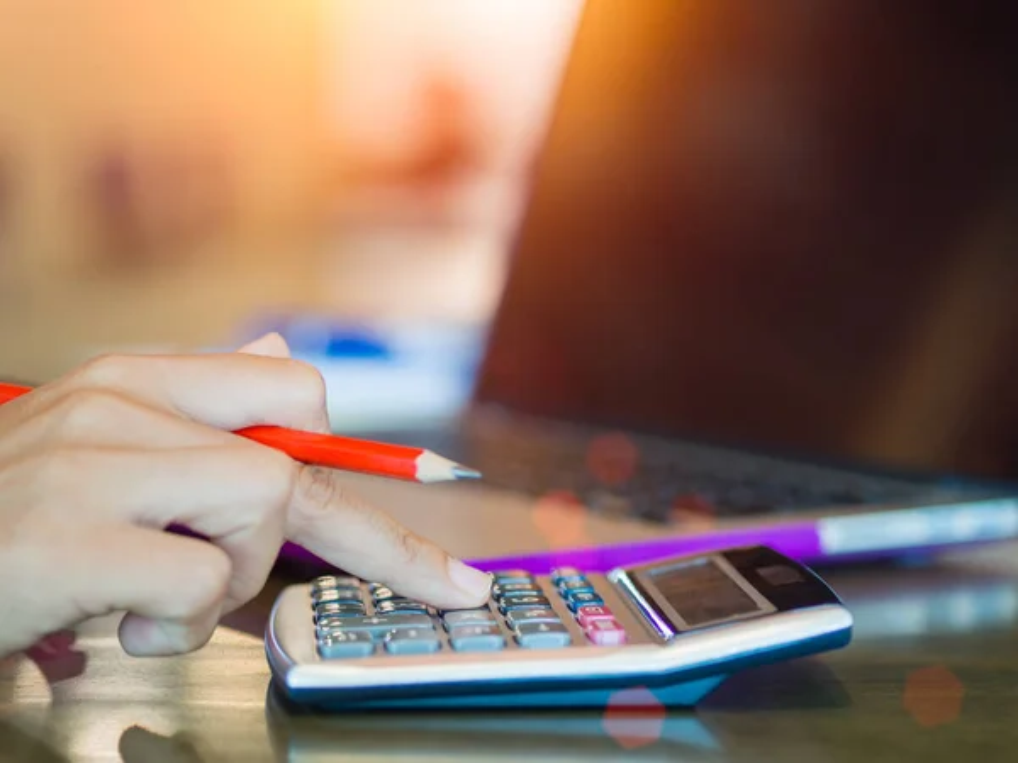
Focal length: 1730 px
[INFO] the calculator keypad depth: 40.9 centimeters.
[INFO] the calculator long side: 13.6 centimeters.
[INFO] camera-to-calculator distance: 40.6 centimeters.
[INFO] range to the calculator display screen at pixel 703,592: 43.8 centimeters.
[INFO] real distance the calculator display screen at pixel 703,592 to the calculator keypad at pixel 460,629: 6.7 centimeters.
